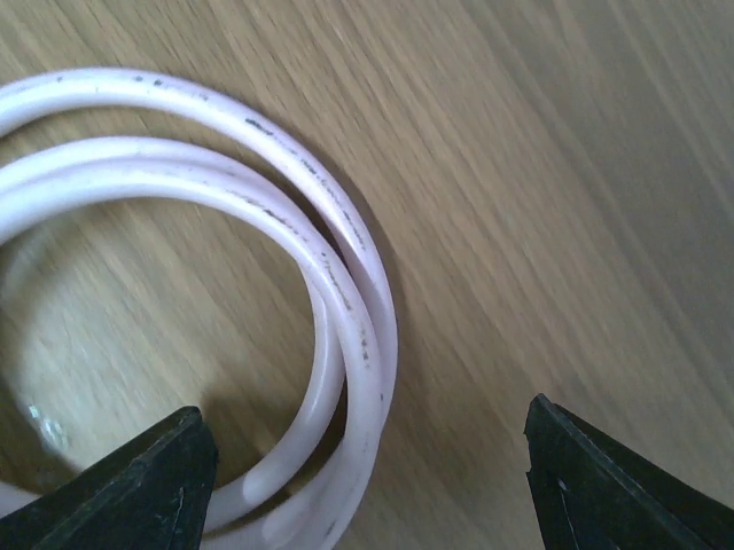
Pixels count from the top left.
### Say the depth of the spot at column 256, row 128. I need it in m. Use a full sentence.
The spot at column 256, row 128 sits 0.093 metres from the camera.

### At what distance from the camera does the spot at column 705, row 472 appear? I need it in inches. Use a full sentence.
The distance between the lens and the spot at column 705, row 472 is 4.3 inches.

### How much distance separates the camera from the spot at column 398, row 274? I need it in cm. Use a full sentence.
The spot at column 398, row 274 lies at roughly 10.1 centimetres from the camera.

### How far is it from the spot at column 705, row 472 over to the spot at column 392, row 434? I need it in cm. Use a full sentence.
The spot at column 705, row 472 and the spot at column 392, row 434 sit about 7.9 centimetres from each other.

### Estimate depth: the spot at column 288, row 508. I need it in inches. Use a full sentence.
From where the picture was taken, the spot at column 288, row 508 is about 3.8 inches away.

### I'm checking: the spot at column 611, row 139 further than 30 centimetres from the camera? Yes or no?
no

